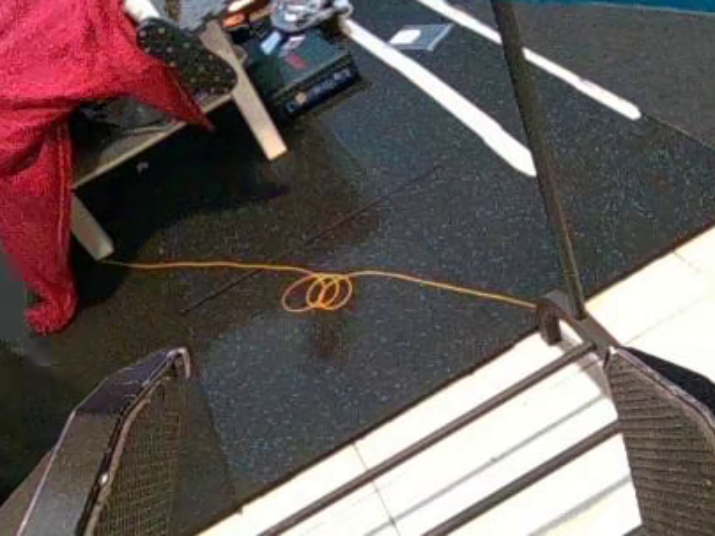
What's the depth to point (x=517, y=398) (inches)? It's about 40.2 in away.
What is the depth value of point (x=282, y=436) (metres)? Roughly 1.113 m from the viewpoint.
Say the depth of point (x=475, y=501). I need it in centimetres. It's roughly 94.0 cm from the lens.
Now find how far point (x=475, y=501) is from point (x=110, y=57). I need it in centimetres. Best guess: 94.1 cm.
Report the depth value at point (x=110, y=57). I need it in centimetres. Its depth is about 124.3 cm.
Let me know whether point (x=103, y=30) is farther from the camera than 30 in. Yes.
